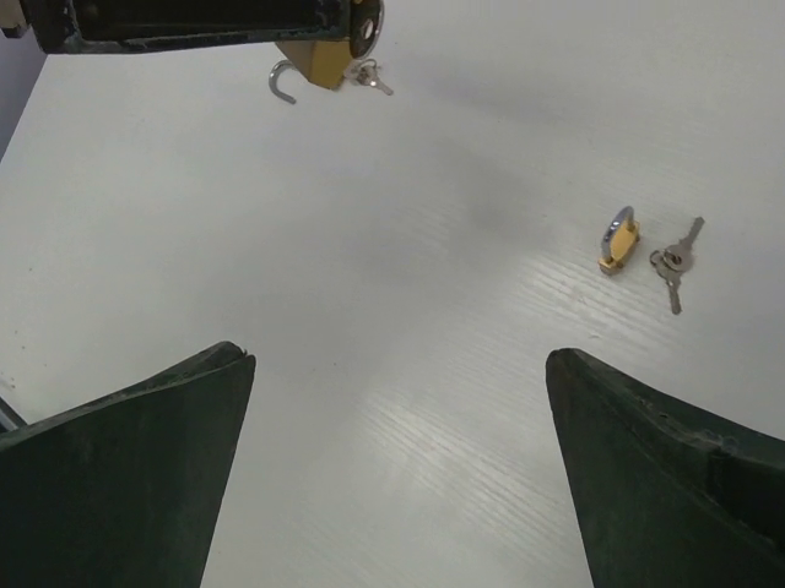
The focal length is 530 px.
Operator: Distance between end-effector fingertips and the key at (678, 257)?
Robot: Close to 0.218 m.
